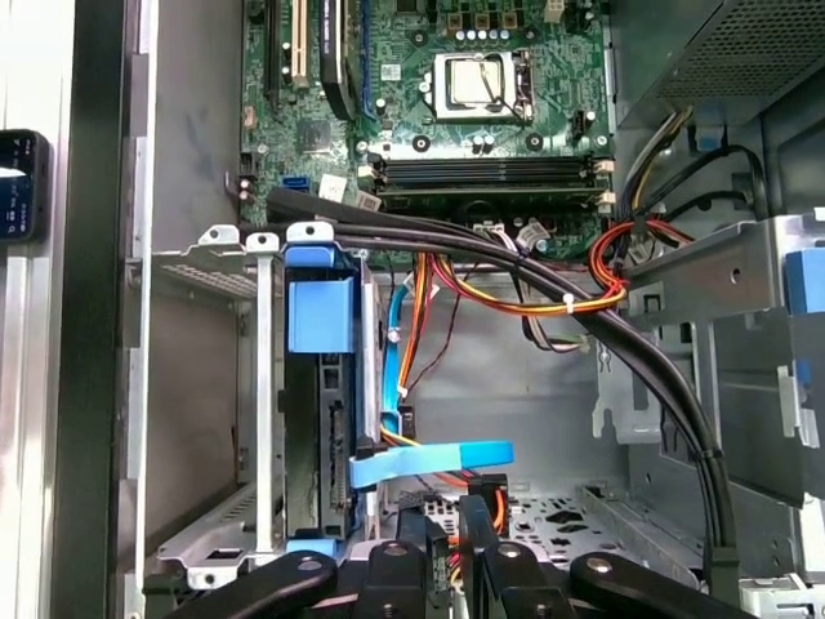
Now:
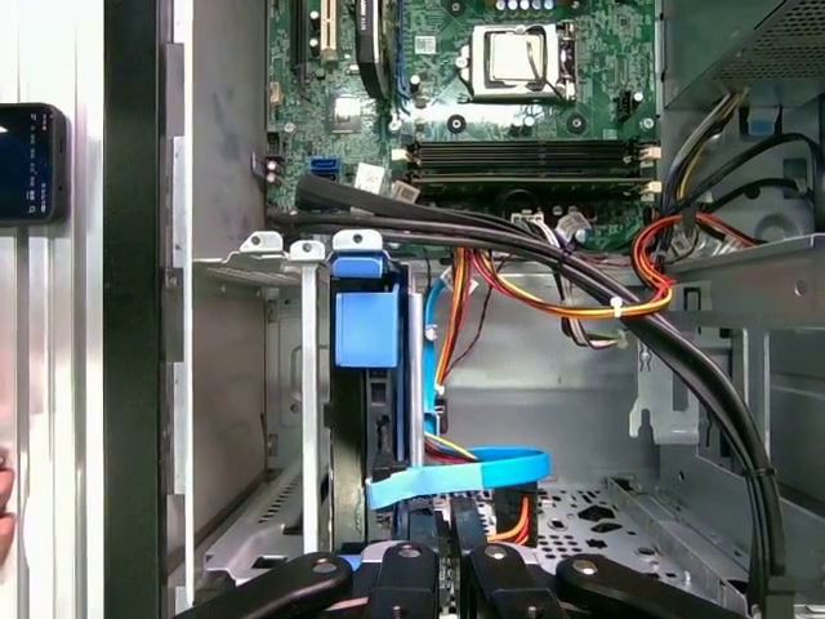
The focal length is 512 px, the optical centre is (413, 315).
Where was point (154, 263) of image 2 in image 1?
[113, 253]
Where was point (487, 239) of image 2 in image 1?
[446, 243]
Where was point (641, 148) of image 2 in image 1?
[595, 162]
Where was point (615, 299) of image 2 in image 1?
[567, 296]
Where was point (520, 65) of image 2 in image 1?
[479, 88]
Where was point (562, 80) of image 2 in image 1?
[519, 102]
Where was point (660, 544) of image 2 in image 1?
[623, 541]
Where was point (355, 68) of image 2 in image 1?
[323, 93]
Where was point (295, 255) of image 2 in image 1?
[251, 247]
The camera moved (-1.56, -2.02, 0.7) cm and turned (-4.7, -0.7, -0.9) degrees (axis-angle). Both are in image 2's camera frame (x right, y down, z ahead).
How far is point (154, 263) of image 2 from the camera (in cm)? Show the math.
Same point in image 1: (113, 253)
Lens distortion: small
With the camera's turn undone = (113, 253) rotated by (4.7, 0.7, 0.9) degrees = (119, 206)
Disparity in y = 206 - 263 = -57 px
Pixels from centre = 206 - 315 = -109 px
Depth = (focal length * move down - pixels from centre * move ahead) / disparity = (512 * (-2.02) - (-109) * 0.7) / (-57) = (-1034.24 - (-76.3)) / (-57) = -957.94 / (-57) = 16.8 cm
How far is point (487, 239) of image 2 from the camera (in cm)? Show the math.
Same point in image 1: (446, 243)
Lens distortion: small
With the camera's turn undone = (446, 243) rotated by (4.7, 0.7, 0.9) degrees = (454, 200)
Disparity in y = 200 - 239 = -39 px
Pixels from centre = 200 - 315 = -115 px
Depth = (focal length * move down - pixels from centre * move ahead) / disparity = (512 * (-2.02) - (-115) * 0.7) / (-39) = (-1034.24 - (-80.5)) / (-39) = -953.74 / (-39) = 24.5 cm
